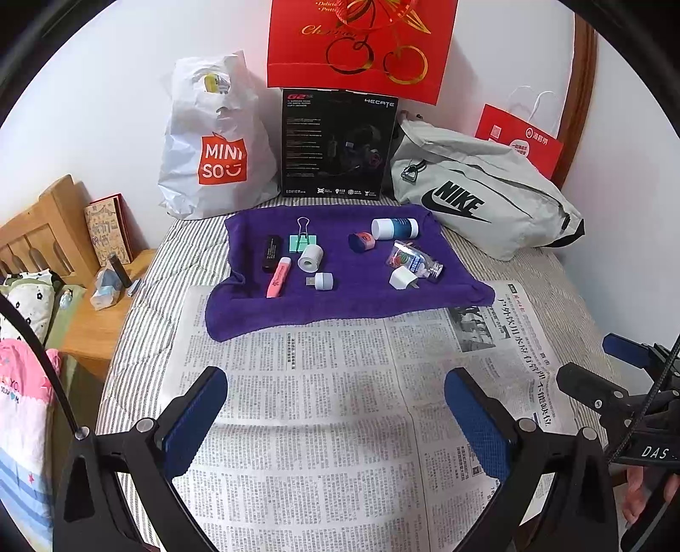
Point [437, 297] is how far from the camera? I'd say 334 mm.
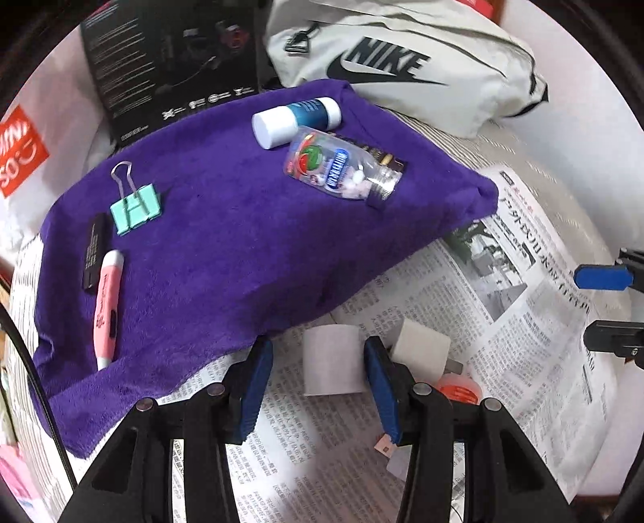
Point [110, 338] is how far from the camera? I'd say 109 mm.
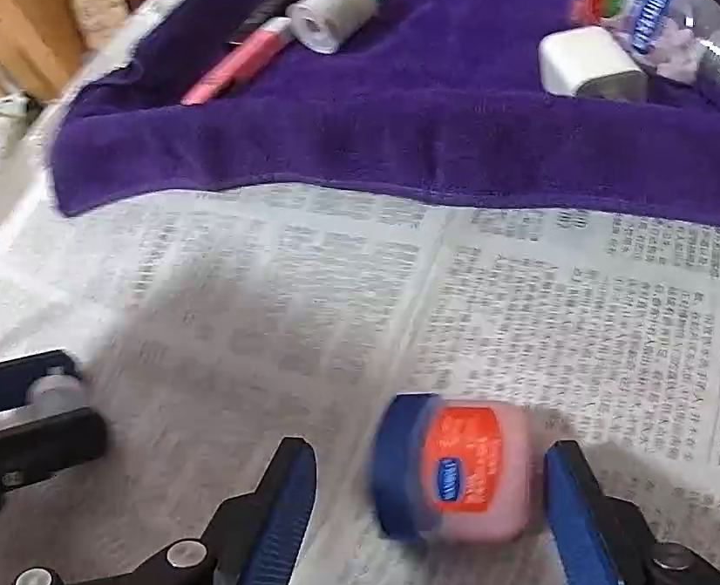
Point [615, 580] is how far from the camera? I'd say 65 mm.
